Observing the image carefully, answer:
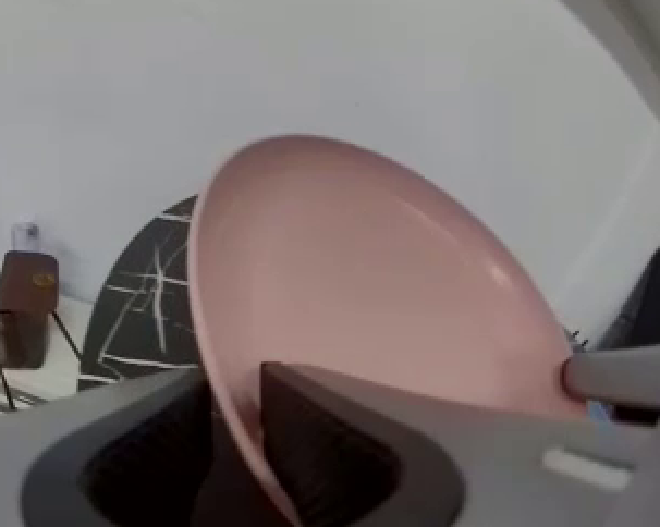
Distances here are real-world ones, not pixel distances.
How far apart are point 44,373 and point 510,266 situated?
73.2cm

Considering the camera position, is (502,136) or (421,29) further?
(502,136)

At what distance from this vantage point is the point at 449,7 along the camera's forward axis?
1.704ft

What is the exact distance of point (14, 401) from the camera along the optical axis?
448 mm

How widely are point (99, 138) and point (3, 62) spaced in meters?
0.25

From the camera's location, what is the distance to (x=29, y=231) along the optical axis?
0.47m

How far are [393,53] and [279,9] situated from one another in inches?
8.69

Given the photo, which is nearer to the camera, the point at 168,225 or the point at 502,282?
the point at 502,282

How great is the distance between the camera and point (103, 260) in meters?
0.61

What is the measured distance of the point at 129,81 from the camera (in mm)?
427

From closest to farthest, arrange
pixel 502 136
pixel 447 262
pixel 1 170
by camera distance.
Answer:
pixel 447 262 < pixel 1 170 < pixel 502 136

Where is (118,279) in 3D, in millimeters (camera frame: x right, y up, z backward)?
(-172, -19, -234)

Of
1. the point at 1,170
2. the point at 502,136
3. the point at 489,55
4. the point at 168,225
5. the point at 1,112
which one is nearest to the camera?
the point at 168,225

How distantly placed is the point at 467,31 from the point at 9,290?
96.7cm

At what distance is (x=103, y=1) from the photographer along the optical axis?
33.4cm

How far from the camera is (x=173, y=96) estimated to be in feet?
1.53

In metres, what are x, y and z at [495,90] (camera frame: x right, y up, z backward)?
(0.370, 0.344, -0.643)

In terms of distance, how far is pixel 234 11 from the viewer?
1.380 feet

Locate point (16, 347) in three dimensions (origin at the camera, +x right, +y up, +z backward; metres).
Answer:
(-0.539, -0.181, -0.410)

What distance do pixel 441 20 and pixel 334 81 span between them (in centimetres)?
24.3

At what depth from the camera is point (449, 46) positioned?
564 mm

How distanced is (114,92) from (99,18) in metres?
0.13

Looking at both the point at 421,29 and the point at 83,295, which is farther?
the point at 83,295
